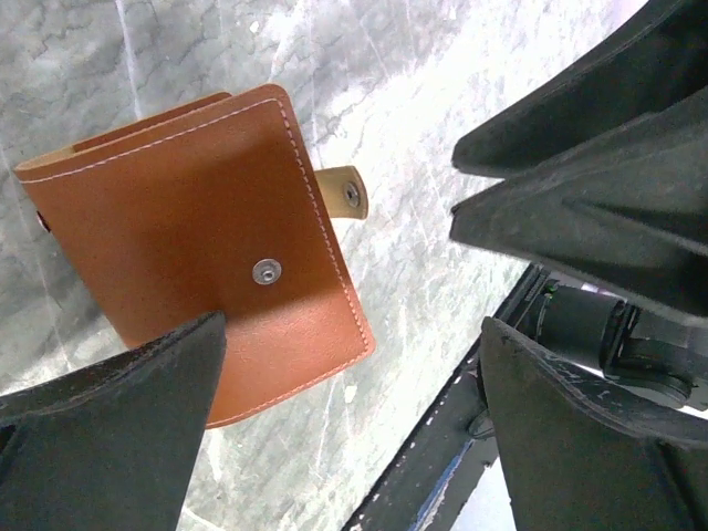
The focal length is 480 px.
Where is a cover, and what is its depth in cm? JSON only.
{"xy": [190, 233], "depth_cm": 14.2}
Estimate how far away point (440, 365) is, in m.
0.33
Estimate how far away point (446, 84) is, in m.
0.27
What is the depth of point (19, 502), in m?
0.06
